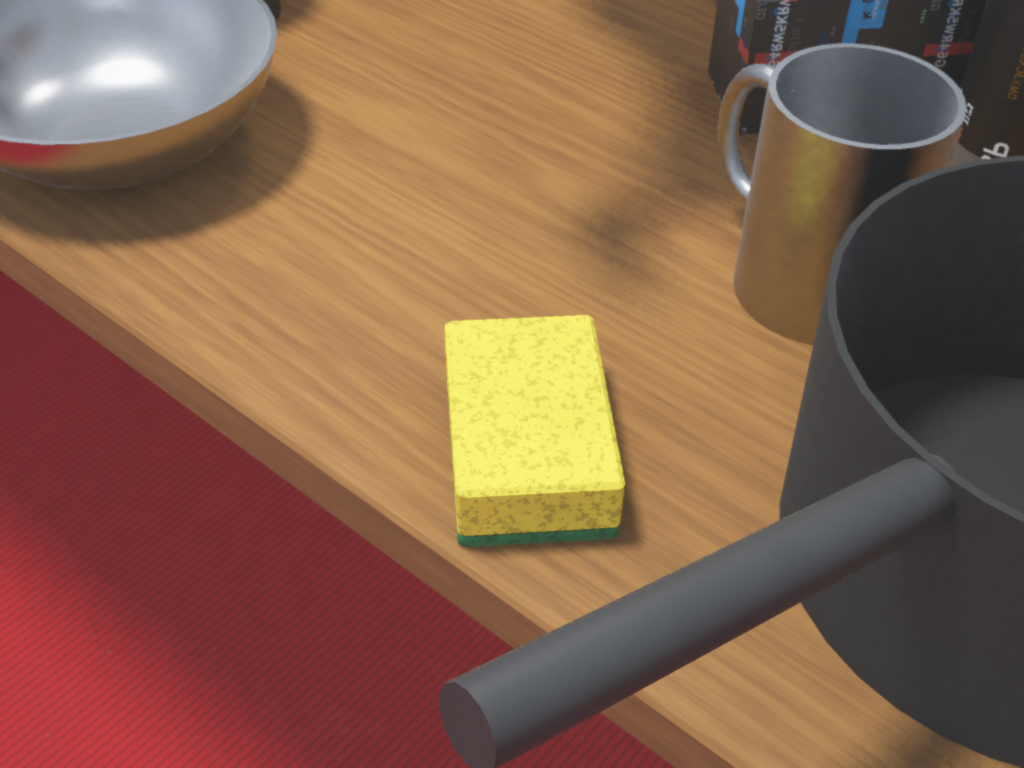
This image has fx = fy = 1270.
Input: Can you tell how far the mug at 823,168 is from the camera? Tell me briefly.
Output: Somewhere near 0.51m.
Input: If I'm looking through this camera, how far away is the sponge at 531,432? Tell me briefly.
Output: About 0.49m.
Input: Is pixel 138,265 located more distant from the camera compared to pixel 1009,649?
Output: yes
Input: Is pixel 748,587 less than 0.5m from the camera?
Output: yes
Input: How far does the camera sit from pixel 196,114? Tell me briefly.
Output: It's roughly 0.59m from the lens.
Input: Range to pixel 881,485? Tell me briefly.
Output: Maybe 0.36m.
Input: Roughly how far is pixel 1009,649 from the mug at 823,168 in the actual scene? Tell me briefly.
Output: Approximately 0.21m.
